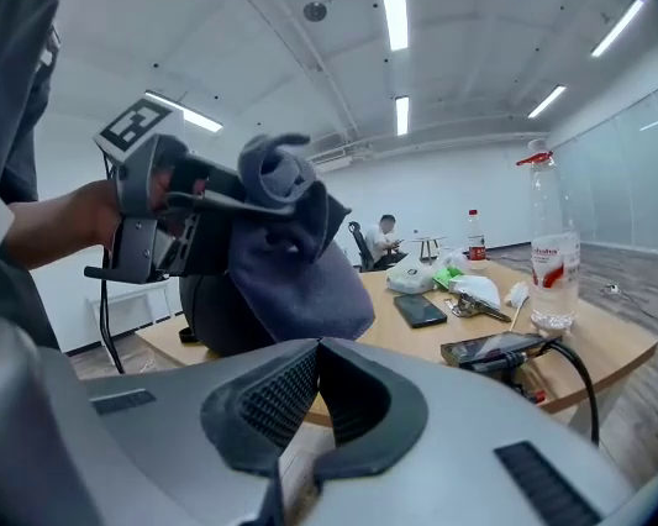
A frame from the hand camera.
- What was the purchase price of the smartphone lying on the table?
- The photo cannot show that.
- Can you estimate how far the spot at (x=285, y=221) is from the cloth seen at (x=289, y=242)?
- Approx. 0.02 m
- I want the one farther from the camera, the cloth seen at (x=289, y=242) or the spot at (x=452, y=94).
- The spot at (x=452, y=94)
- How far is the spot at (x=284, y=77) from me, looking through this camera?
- Approx. 2.00 m
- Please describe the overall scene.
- The photo shows a bright, white-walled room with linear ceiling lights, seen from just behind a grey gripper with dark jaws. A person at the left operates a black handheld device holding a bunched grey-blue cloth beside a table scattered with bottles, a phone, cables and other items. In the background, another person sits in a chair.
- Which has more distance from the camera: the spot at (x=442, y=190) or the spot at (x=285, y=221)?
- The spot at (x=442, y=190)
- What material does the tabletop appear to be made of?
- Wood or a wood-look laminate.
